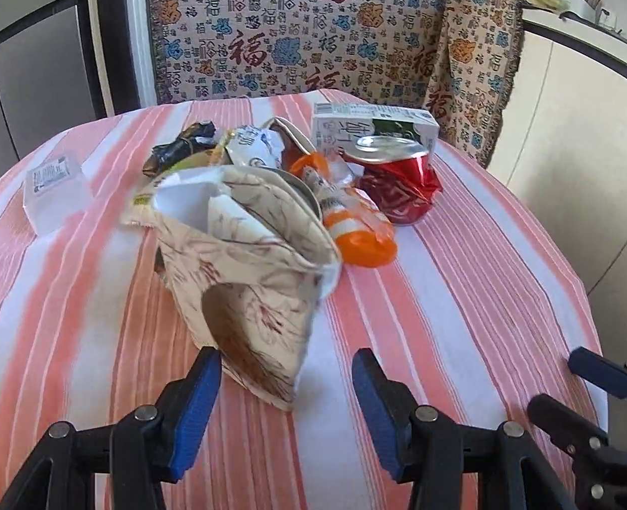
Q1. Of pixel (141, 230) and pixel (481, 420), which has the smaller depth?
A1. Pixel (481, 420).

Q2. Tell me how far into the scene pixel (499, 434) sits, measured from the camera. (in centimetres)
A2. 6.5 centimetres.

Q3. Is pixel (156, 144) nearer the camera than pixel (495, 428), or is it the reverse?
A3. Pixel (495, 428).

